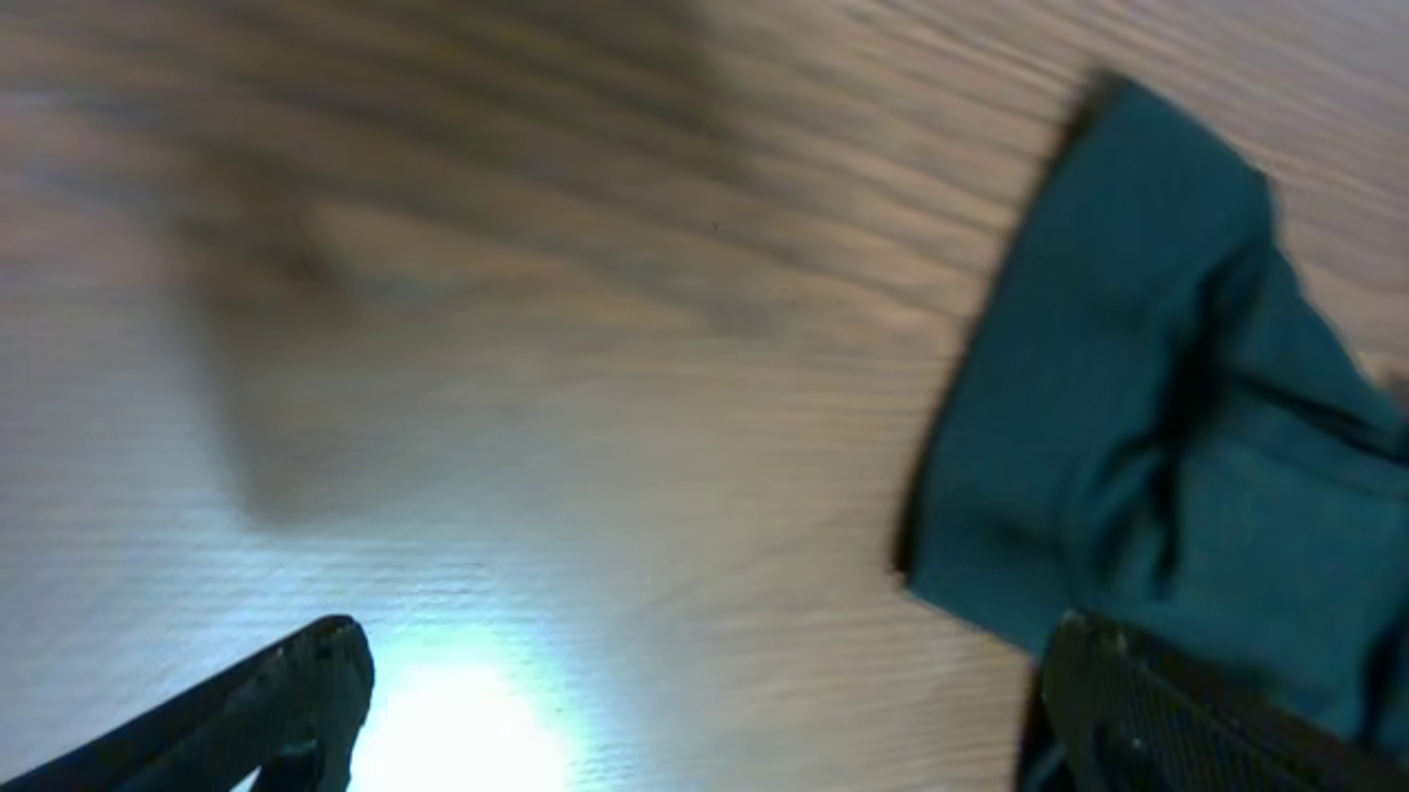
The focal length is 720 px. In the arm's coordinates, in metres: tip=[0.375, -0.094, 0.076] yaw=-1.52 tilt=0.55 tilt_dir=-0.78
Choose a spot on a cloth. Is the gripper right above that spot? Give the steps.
Cloth: pixel (1161, 485)
Where the gripper would land: (559, 506)
Error right in the picture ≈ 0.206 m
Error up in the picture ≈ -0.008 m (measured parallel to the ground, though from here the point appears above the landing spot)
Picture right, in the arm's axes = (cos(yaw), sin(yaw)) = (cos(-1.52), sin(-1.52)) = (0.051, -0.999)
Picture up, in the arm's axes = (-sin(yaw), cos(yaw)) = (0.999, 0.051)
Move = error right × picture right + error up × picture up = 0.206 × (0.051, -0.999) + (-0.008) × (0.999, 0.051) = (0.003, -0.206) m
Target = tip + move = (0.375, -0.094) + (0.003, -0.206) = (0.378, -0.300) m
Length of the move = √(0.003² + (-0.206)²) = 0.206 m
Lined up (within 0.02 m)? 0.206 ≥ 0.02, so no
